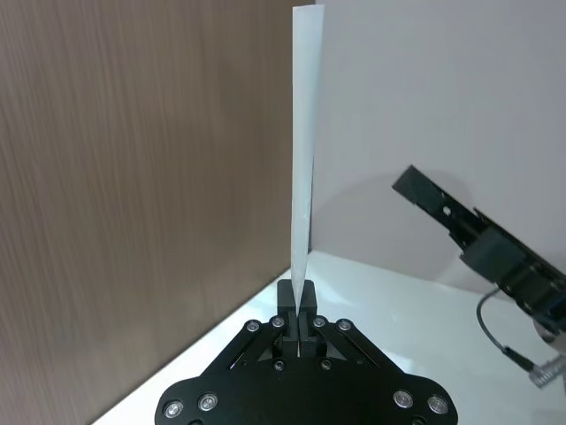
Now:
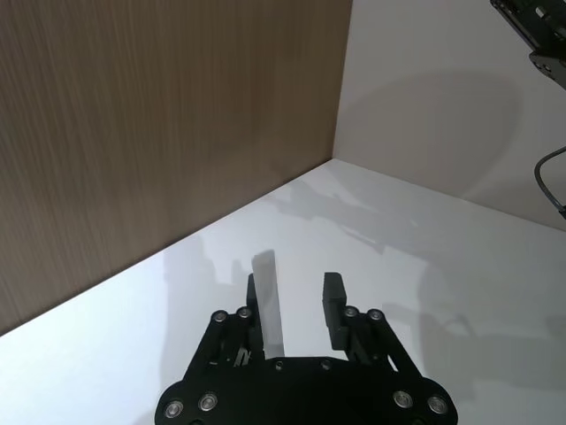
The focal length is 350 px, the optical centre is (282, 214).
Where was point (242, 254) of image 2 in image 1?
hidden
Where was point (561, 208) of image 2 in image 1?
[503, 348]
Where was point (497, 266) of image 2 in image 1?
[477, 354]
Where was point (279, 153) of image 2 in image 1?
[260, 257]
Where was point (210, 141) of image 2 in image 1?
[192, 262]
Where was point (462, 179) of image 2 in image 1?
[434, 263]
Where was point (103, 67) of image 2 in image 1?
[91, 225]
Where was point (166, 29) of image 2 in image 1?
[147, 179]
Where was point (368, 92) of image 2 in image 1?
[336, 190]
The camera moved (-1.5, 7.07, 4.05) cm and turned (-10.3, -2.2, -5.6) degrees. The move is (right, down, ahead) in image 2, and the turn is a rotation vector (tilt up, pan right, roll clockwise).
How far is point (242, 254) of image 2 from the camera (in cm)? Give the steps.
In image 1: hidden, so can't triangulate
Depth ≈ 50.4 cm
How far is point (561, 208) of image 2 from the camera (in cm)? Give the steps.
In image 1: (503, 348)
Lens distortion: small
Corrected for the turn = (503, 348) rotated by (10.3, 2.2, 5.6) degrees = (498, 303)
Parallax in y = 303 - 208 = 95 px
Pixels from centre = 303 - 214 = 89 px
Depth = (focal length * move down - pixels from centre * move ahead) / parallax = (350 * 7.07 - 89 * 4.05) / 95 = (2474.5 - 360.45) / 95 = 2114.05 / 95 = 22.3 cm
